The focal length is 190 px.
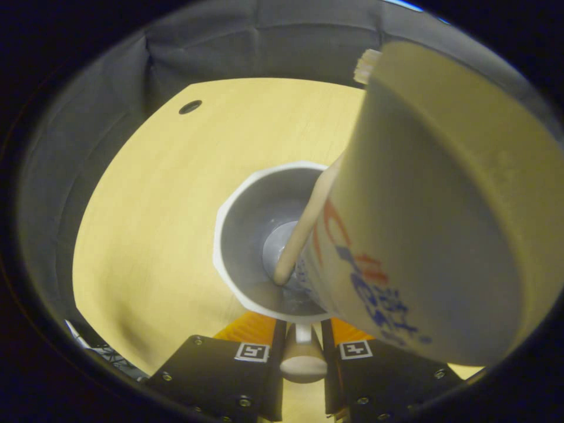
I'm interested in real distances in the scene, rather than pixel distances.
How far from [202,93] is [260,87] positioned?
157mm

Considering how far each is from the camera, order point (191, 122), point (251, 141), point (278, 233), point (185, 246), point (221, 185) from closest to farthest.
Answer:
point (278, 233)
point (185, 246)
point (221, 185)
point (251, 141)
point (191, 122)

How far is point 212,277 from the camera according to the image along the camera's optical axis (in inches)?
7.22

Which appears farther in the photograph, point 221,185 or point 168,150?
point 168,150

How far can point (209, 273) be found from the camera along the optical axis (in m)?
0.185

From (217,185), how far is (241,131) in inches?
4.23

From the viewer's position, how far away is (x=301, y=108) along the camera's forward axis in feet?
0.892

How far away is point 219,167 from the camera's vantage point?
236 millimetres

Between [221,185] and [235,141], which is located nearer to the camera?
[221,185]

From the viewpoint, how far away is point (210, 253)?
193 mm

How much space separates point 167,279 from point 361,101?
444 mm

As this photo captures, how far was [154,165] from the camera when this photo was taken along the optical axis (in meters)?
0.259

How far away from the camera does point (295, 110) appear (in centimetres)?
27.1

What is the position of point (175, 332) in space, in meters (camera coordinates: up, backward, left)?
(-0.168, -0.158, 0.141)

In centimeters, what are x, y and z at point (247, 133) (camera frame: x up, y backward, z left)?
(13.3, -25.8, 5.4)

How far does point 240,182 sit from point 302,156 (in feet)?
0.282

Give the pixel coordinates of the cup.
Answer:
(254, 235)

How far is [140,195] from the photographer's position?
238mm
